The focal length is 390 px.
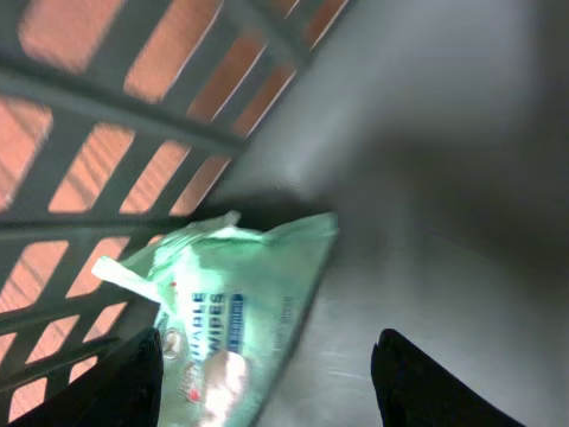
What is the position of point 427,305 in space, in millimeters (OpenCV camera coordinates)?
(48, 31, 133)

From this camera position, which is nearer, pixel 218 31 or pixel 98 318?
pixel 218 31

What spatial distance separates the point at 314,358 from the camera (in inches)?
5.75

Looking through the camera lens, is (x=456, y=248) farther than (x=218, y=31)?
Yes

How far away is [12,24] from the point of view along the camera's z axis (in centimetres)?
6.0

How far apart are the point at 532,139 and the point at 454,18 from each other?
4.6 centimetres

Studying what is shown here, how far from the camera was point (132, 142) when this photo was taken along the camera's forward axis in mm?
98

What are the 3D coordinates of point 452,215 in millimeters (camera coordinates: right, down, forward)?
(55, 1, 129)

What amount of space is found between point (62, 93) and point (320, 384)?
0.128 m

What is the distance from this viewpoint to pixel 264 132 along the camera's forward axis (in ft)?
0.464

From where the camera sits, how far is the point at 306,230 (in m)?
0.138

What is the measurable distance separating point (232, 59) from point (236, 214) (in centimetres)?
5.9

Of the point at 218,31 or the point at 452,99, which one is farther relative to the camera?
the point at 452,99

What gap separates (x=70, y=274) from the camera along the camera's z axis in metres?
0.114

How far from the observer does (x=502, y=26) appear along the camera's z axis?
12.1 centimetres

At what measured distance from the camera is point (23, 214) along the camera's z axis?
0.283 ft

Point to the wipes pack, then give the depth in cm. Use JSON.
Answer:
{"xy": [227, 297], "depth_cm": 12.0}

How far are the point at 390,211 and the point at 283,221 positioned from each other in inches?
1.50
